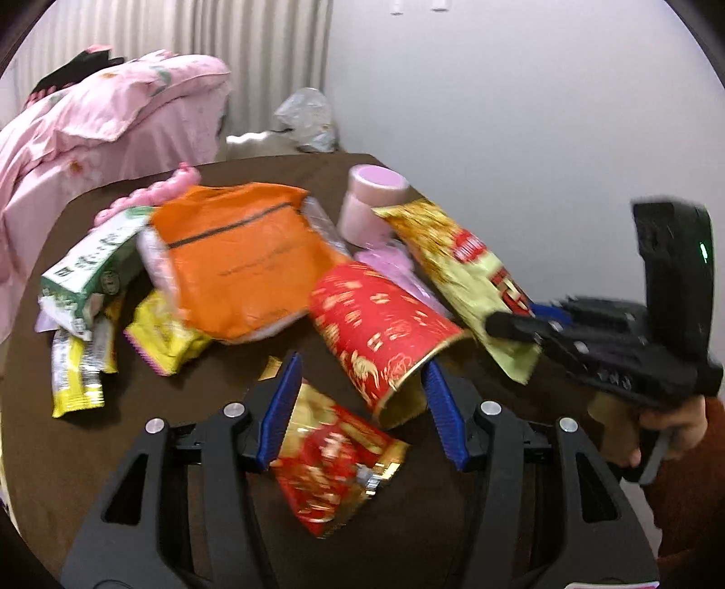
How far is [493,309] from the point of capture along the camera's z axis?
16.6 centimetres

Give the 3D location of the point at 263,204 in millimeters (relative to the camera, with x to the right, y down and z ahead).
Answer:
(-74, -66, 200)

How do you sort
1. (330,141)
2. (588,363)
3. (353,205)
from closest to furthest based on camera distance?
1. (588,363)
2. (353,205)
3. (330,141)

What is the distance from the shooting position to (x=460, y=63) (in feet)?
1.907

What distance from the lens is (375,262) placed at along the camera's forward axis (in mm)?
248

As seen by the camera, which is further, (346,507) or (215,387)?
(215,387)

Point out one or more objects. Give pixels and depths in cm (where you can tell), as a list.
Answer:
- long yellow noodle packet (462, 267): 17.4 cm
- brown table (113, 435)
- glossy orange plastic bag (244, 258): 17.3 cm
- red paper cup (385, 326)
- round pink jar (376, 204)
- crinkled red-and-gold foil wrapper (335, 458): 11.0 cm

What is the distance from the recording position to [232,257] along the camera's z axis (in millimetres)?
170

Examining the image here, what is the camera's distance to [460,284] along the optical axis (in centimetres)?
17.5

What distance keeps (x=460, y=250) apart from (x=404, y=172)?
3.295 feet

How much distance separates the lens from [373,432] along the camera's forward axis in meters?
0.129

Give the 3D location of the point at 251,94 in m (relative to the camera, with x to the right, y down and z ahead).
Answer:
(-0.782, -1.412, 1.545)

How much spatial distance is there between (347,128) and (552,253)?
1.386 meters

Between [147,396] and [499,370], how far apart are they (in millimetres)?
248

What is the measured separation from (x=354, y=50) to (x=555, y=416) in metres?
1.733

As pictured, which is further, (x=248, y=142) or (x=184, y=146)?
(x=248, y=142)

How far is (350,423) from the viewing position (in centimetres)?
12.5

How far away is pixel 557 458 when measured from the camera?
0.048 metres
